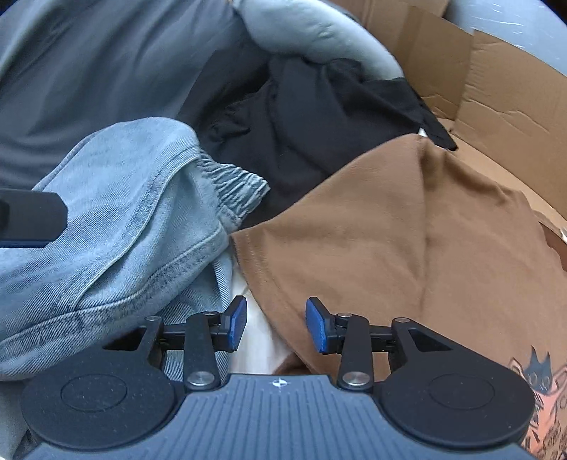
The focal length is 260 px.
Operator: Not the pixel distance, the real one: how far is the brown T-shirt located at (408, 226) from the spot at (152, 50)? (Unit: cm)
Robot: Looks like 33.9 cm.
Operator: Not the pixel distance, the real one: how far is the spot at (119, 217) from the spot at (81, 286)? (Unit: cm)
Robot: Looks like 5.4 cm.
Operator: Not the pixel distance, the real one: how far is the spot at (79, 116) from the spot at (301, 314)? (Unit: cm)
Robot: Looks like 33.4 cm.
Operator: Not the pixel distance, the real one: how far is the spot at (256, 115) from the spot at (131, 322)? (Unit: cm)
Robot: Looks like 22.1 cm.
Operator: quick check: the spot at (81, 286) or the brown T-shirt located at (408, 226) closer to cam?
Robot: Closer: the spot at (81, 286)
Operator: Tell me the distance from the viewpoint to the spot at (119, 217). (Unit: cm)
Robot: 14.9 cm.
